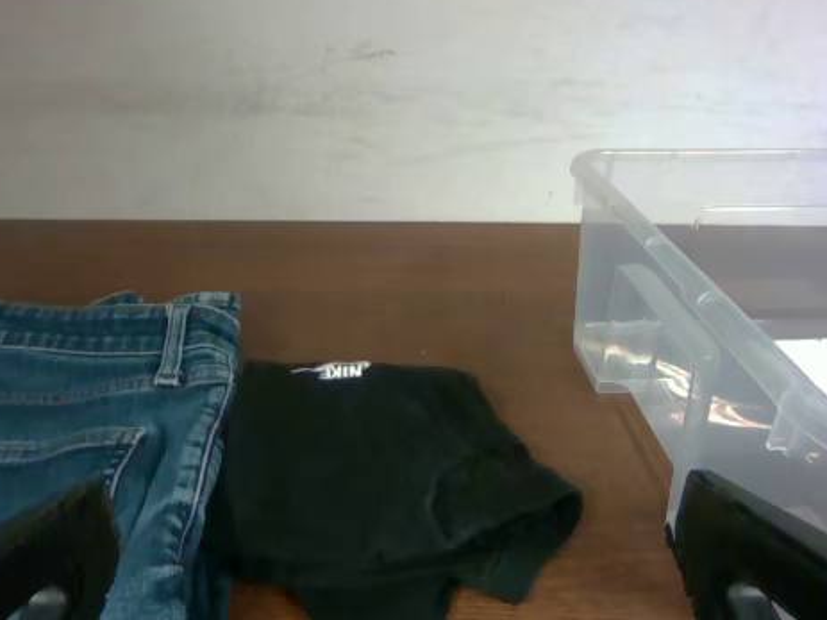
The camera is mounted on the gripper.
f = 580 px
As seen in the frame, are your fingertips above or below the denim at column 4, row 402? below
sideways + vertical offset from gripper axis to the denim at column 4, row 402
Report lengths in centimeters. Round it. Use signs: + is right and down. (-22, 12)
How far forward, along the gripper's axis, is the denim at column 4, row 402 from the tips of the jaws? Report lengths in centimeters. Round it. 19
